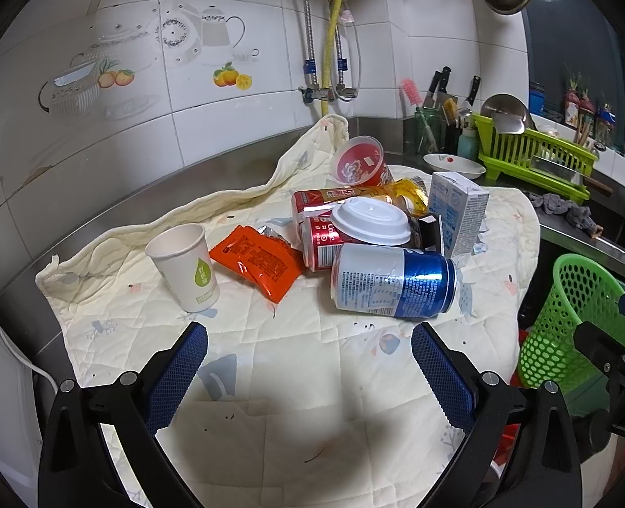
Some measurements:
(1) Between point (135, 379) and the blue-and-white can at (393, 279), how far is it? Roughly is fine. Write numbers in words.
Solution: Nineteen centimetres
(2) Could you estimate how far the red tub at (359, 163) is from the camera? Roughly is fine. Write numbers in words.
Solution: Thirty-nine centimetres
(3) Is the cream quilted cloth at (290, 357) more distant from the camera than 30 centimetres? Yes or no?
Solution: No
(4) Tell me the distance from the camera to the red can at (319, 243). Roughly is fine. Write numbers in words.
Solution: Twenty-six centimetres
(5) What's the z-distance of the blue-and-white can at (393, 279) from the camera? Roughly is fine. Write numbers in words.
Solution: Twenty centimetres
